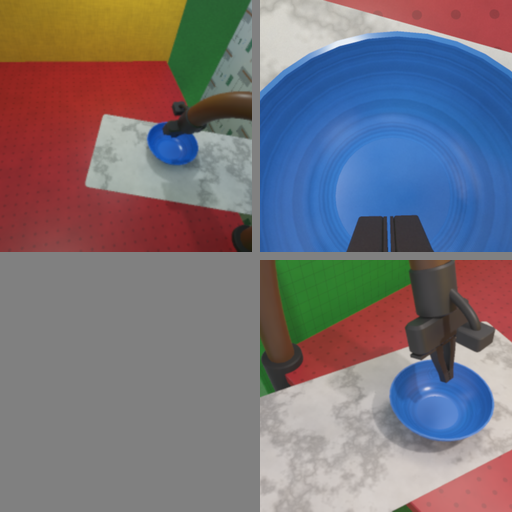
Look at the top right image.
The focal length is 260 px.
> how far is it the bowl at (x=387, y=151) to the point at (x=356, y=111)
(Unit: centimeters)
3.6cm.
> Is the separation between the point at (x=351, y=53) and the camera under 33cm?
Yes.
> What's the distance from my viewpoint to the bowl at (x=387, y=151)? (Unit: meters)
0.183m.
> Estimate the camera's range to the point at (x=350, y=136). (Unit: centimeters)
18.1cm.
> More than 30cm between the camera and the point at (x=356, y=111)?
No.
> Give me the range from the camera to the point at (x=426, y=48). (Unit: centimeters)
14.4cm.
